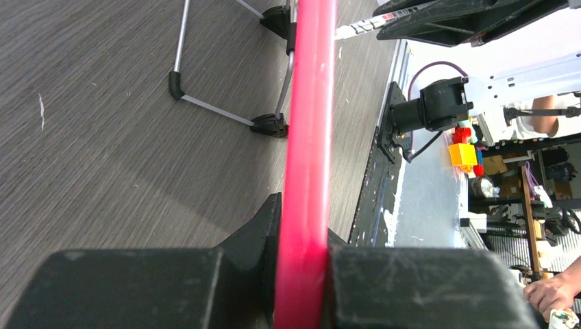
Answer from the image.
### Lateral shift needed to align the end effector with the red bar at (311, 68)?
Right by 0.8 cm.

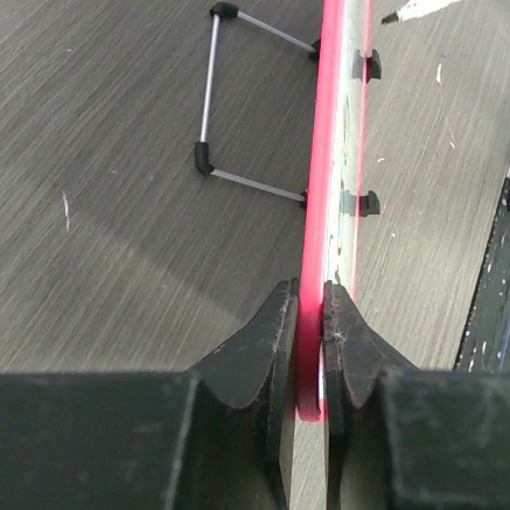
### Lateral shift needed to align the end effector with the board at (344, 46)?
Right by 1.2 cm.

